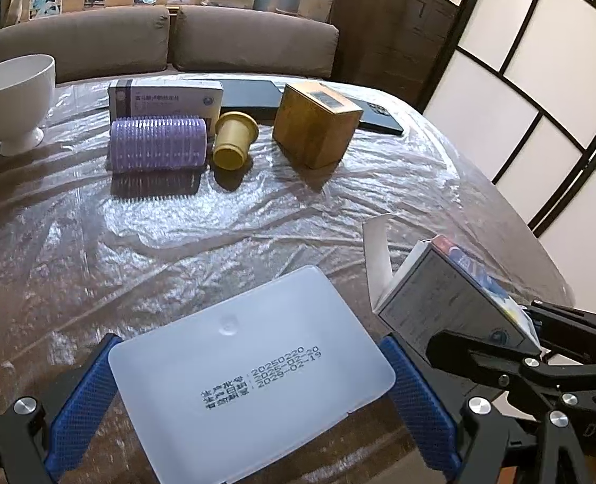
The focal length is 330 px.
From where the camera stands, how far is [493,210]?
353 millimetres

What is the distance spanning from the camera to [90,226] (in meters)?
0.173

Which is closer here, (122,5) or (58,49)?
(58,49)

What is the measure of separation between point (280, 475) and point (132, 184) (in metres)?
0.204

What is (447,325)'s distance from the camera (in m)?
0.129

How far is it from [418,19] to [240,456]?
2223 mm

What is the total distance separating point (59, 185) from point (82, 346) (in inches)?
5.03

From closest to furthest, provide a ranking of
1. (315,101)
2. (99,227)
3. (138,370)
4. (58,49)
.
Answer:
(138,370), (99,227), (315,101), (58,49)

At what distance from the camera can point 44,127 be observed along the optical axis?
221mm

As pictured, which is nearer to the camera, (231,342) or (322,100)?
(231,342)

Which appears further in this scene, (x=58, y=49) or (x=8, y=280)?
(x=58, y=49)

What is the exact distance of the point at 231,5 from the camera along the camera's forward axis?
1.435m

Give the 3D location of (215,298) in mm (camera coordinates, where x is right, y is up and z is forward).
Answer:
(-44, -31, 171)

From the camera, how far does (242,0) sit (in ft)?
4.727

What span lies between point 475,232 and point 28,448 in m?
0.358

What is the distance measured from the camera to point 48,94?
0.179 meters

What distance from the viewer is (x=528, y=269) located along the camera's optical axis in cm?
29.9

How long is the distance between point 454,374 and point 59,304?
0.638 feet

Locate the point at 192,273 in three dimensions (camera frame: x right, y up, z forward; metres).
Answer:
(-0.059, -0.018, 0.177)

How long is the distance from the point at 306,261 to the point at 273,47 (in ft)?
5.582

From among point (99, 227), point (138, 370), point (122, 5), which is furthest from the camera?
point (122, 5)

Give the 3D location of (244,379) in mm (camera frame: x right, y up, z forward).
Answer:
(-13, -36, 80)

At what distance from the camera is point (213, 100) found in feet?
0.792
